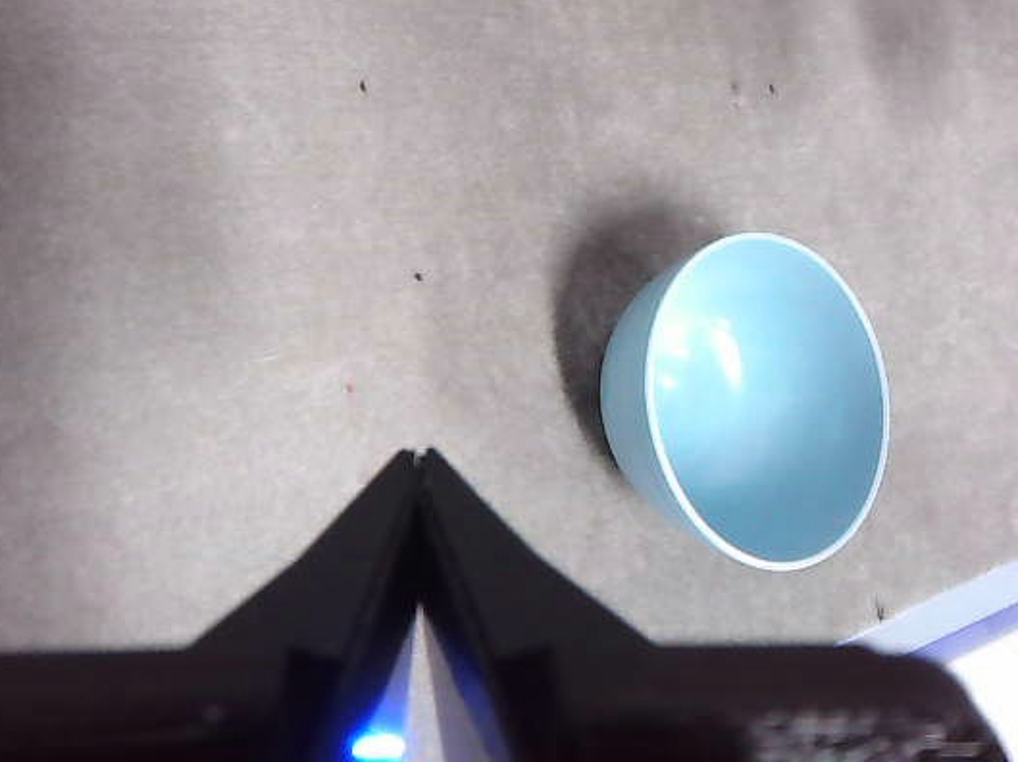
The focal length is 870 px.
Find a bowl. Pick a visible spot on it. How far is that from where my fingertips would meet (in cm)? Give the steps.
Where the fingertips would meet: pixel (423, 511), depth ~ 12.3 cm
Bowl: pixel (741, 391), depth ~ 37.8 cm
Forward = object depth - fingertip depth = 37.8 - 12.3 = 25.5 cm
Right of the fingertips ~ 13.9 cm
Down from the fingertips ~ 0.9 cm
Straight-line distance = sqrt(forward**2 + right**2 + down**2) = sqrt(25.5**2 + 13.9**2 + 0.9**2) = 29.1 cm
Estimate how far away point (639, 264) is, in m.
0.373
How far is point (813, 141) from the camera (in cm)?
43.3
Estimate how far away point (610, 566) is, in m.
0.344
